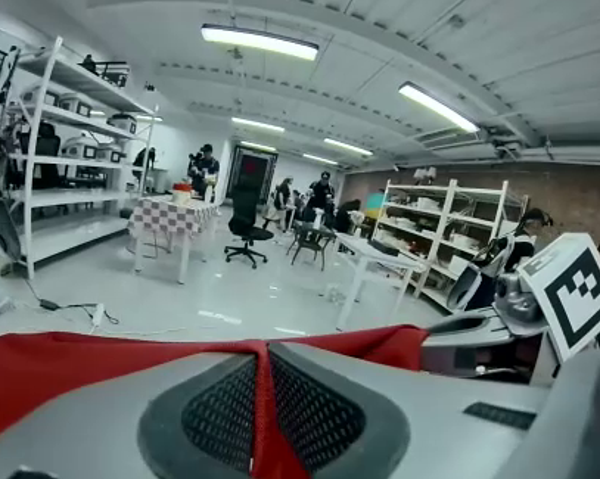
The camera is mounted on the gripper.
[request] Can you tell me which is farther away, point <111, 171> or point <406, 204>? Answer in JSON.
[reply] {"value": "point <406, 204>"}
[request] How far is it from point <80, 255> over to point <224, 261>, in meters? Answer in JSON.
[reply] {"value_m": 1.71}
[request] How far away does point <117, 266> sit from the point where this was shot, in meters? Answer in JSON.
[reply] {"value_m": 1.75}
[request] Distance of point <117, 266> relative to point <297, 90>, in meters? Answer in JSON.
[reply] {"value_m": 3.58}
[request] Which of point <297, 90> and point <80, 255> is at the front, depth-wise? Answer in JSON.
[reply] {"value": "point <80, 255>"}
